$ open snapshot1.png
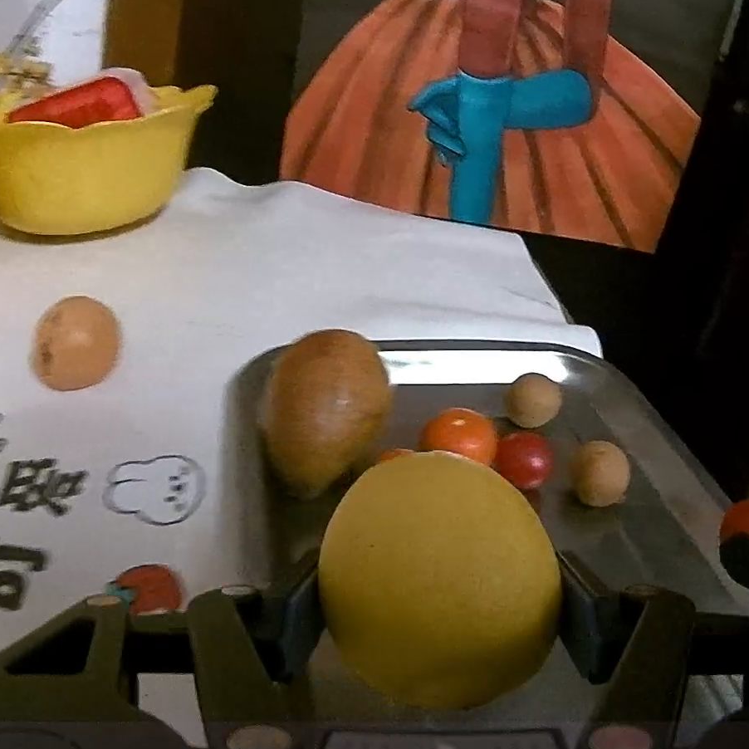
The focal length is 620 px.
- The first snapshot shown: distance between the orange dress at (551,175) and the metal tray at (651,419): 0.638m
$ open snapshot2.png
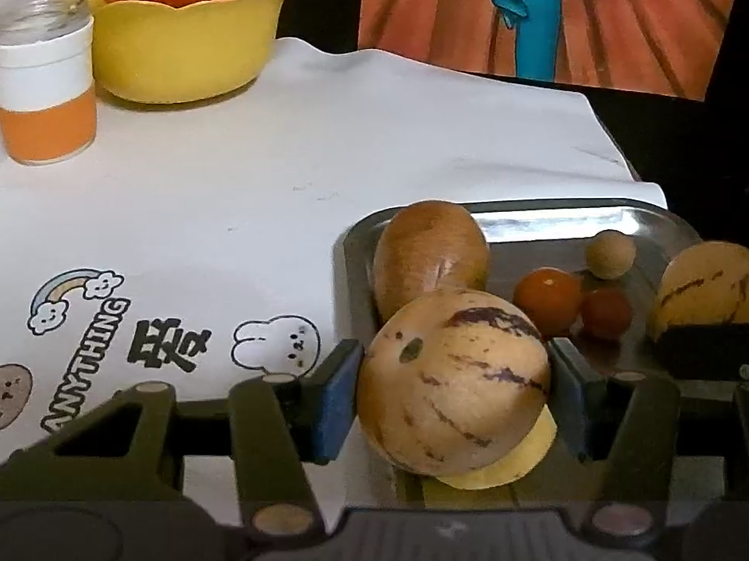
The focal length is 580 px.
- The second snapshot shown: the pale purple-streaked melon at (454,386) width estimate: 0.045m
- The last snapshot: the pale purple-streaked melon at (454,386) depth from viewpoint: 0.127m
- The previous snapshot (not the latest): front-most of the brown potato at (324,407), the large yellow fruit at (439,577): the large yellow fruit
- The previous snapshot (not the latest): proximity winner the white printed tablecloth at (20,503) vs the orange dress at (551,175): the white printed tablecloth
